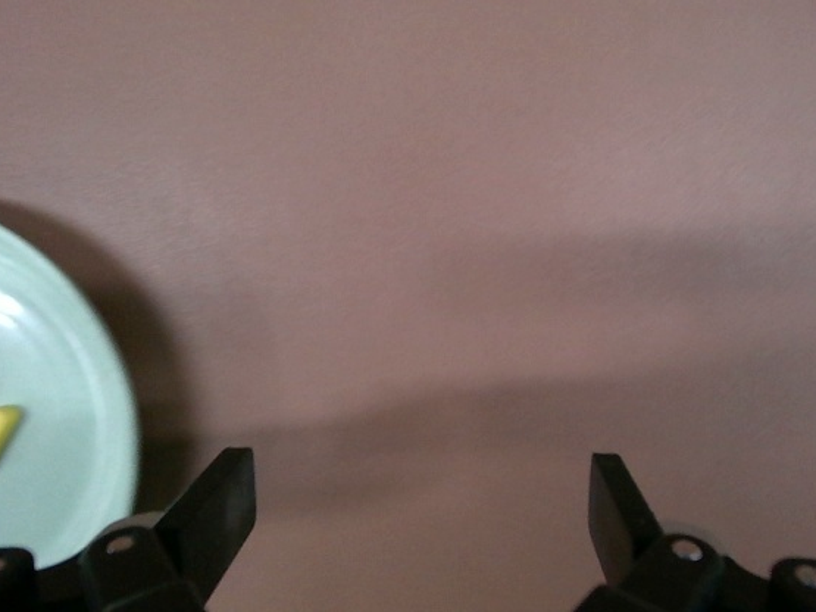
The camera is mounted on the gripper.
Lining my fingers up with the mint green plate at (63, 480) takes a sideways move of 15 cm to the left.
In the camera picture, the jaws need to travel toward the mint green plate by going down.
In the pointing direction, the distance still to close between the jaws and the mint green plate is 7 cm.
